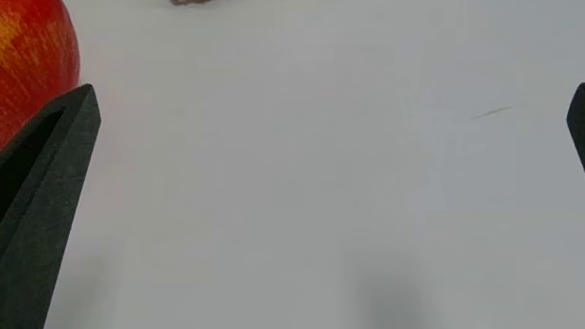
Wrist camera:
Depth reading at the point at (509, 92)? Reply in plain English.
The distance from the camera to the point at (509, 92) is 285 millimetres.
From the camera's point of view, how much farther is the point at (474, 328) than the point at (583, 126)? Reply in plain English.
How much farther the point at (474, 328) is than the point at (583, 126) from the camera: 89 millimetres.
distance from camera to the point at (158, 122)? Reply in plain English.
The point at (158, 122) is at a depth of 263 millimetres.
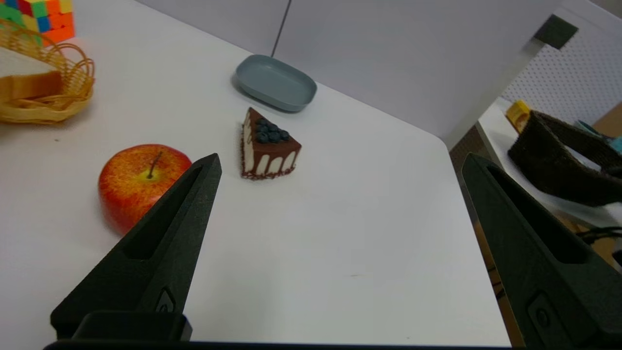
Depth reading at the point at (337, 158)? Reply in plain English.
The distance from the camera to the point at (337, 158) is 482 millimetres.
From the camera's point of view, how much farther is the blue-grey dish near (275, 82) than the chocolate cake wedge near (266, 145)? Reply in plain English.
How much farther the blue-grey dish near (275, 82) is than the chocolate cake wedge near (266, 145) from the camera: 193 millimetres.
distance from camera to the point at (331, 123)? Reply in plain English.
The point at (331, 123) is at a depth of 546 millimetres.
